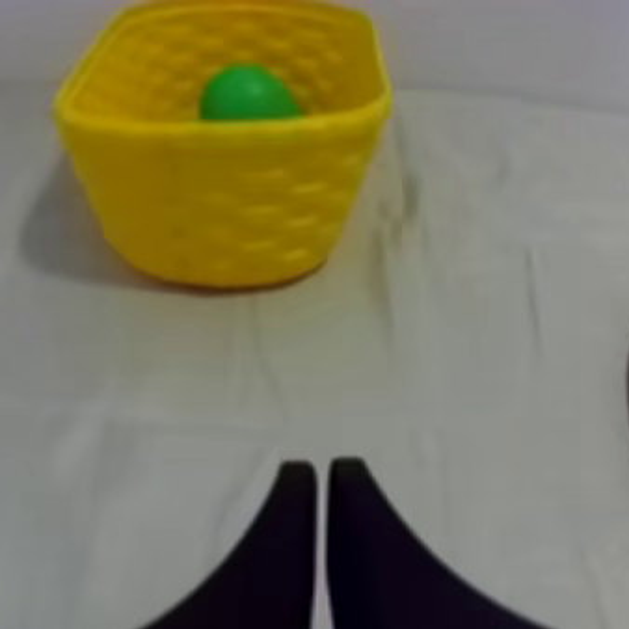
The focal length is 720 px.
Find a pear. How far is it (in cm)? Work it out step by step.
Location: (248, 95)
Edge pixels: (203, 92), (289, 92)
Span in pixels = 289 − 203 = 86 px
Actual span ≈ 6.3 cm
Depth = focal length × actual span ÷ span in pixels = 720 × 6.3 ÷ 86 = 52.7 cm
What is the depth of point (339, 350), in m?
0.41
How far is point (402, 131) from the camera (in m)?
0.61
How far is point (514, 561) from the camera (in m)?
0.32
